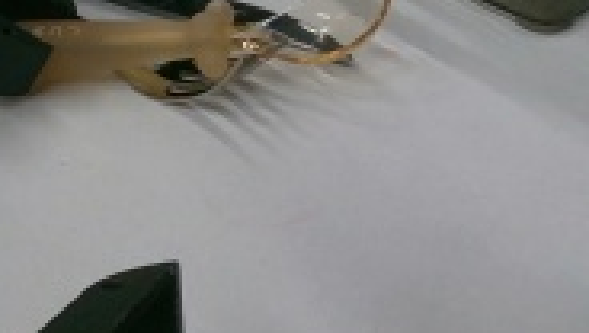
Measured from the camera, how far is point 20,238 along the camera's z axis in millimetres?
183

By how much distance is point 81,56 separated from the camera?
0.733ft

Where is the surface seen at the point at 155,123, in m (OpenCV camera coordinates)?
(-0.039, -0.012, 0.209)

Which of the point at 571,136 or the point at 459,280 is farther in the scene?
the point at 571,136

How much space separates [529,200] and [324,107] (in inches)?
2.59

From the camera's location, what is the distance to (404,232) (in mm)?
167

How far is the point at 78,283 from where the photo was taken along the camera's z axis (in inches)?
6.68

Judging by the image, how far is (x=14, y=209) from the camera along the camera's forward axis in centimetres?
19.1

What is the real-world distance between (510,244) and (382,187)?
1.43 inches

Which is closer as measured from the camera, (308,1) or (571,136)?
(571,136)

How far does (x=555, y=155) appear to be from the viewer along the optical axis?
0.587ft

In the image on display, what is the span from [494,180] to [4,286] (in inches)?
4.83

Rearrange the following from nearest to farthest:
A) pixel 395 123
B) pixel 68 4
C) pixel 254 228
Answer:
pixel 254 228 < pixel 395 123 < pixel 68 4

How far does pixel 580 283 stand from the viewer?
0.490 ft

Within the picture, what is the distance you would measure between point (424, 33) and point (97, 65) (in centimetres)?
10.2

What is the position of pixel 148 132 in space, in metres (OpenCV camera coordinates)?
(-0.041, -0.009, 0.207)

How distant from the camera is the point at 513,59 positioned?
0.689 feet

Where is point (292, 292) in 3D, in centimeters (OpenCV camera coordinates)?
(0.0, 2.9, 15.9)

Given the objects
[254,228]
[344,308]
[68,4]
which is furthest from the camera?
[68,4]

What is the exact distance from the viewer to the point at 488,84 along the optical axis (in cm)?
20.3

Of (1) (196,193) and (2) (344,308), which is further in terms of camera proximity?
(1) (196,193)

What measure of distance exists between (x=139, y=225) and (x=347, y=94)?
0.232 ft

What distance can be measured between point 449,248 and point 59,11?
149mm
